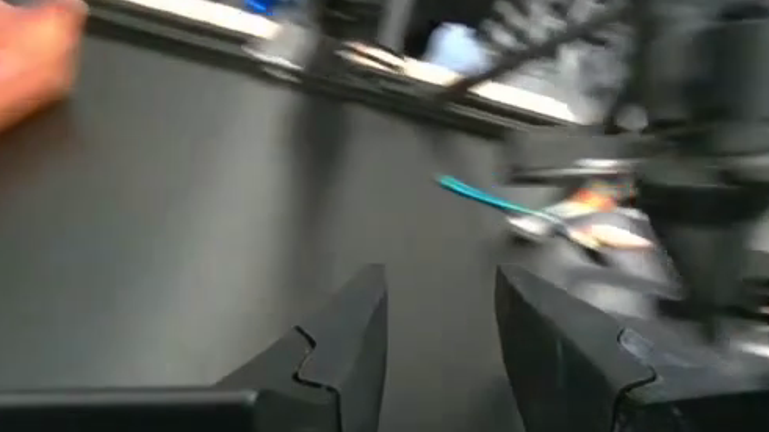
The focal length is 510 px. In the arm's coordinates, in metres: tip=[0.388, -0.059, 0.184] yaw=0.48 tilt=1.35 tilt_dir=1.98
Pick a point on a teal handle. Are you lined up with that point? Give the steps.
Teal handle: pixel (478, 194)
Going straight down, the gripper lands: below the picture
Gap right in the picture: about 0.124 m
Gap up in the picture: about 0.347 m
Picture right, in the arm's axes = (cos(yaw), sin(yaw)) = (cos(0.48), sin(0.48)) = (0.887, 0.462)
Picture up, in the arm's axes = (-sin(yaw), cos(yaw)) = (-0.462, 0.887)
Move = gap right * picture right + gap up * picture up = 0.124 * (0.887, 0.462) + 0.347 * (-0.462, 0.887) = (-0.050, 0.365) m
Target = tip + move = (0.388, -0.059) + (-0.050, 0.365) = (0.338, 0.306) m
Length of the move = sqrt((-0.050)^2 + 0.365^2) = 0.368 m
Lined up (within 0.02 m)? 0.368 >= 0.02, so no
